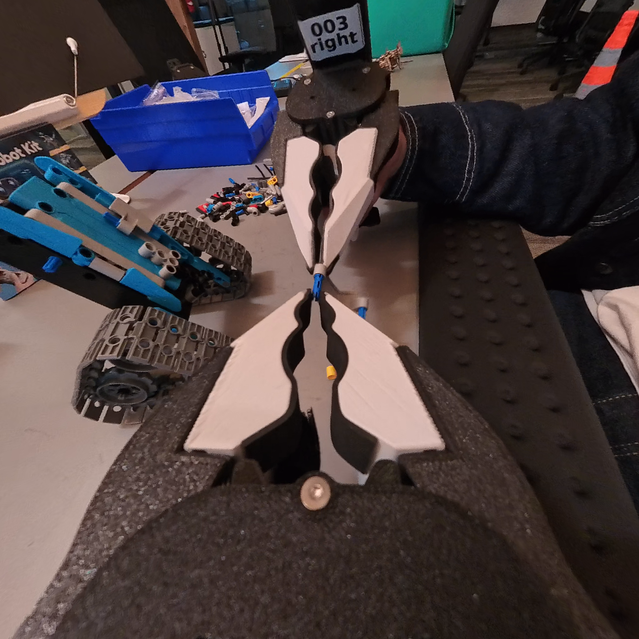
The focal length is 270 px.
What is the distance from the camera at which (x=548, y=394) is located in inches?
6.51

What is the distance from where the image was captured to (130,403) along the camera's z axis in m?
0.200

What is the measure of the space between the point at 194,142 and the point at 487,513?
0.611m

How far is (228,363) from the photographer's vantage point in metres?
0.087

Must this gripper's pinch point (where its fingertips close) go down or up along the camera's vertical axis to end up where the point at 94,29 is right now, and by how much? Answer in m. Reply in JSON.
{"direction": "up", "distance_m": 0.386}

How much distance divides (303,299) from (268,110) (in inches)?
23.23

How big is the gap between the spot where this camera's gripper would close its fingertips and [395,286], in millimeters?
135

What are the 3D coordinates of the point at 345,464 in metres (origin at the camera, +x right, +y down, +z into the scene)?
(0.017, 0.092, 0.170)

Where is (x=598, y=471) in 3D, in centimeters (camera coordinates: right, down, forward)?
(14.4, 7.8, 13.8)

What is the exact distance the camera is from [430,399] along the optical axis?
75 mm

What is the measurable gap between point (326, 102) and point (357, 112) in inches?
1.02

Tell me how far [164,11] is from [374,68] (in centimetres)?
169.2

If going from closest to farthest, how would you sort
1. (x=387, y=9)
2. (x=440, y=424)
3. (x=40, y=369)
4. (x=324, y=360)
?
(x=440, y=424) → (x=324, y=360) → (x=40, y=369) → (x=387, y=9)

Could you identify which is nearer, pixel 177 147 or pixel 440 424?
pixel 440 424

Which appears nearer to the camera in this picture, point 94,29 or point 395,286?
point 395,286

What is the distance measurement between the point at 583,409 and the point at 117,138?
0.729 metres

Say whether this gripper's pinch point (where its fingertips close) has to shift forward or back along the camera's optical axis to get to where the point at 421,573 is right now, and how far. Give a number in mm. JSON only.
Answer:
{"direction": "back", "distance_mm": 111}

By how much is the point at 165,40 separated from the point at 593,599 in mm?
1868

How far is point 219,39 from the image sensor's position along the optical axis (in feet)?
10.841

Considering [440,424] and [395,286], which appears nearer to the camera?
[440,424]

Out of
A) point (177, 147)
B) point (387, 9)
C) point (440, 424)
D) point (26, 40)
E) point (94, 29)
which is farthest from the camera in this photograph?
point (387, 9)

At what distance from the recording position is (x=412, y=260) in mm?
287

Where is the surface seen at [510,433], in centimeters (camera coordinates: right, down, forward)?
(10.9, 6.5, 15.3)

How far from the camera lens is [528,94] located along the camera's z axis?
8.845 ft

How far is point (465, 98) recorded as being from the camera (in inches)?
104.07

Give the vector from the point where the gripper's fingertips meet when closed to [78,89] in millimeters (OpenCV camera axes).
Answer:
(-318, -289, 201)

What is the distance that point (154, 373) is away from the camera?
0.201m
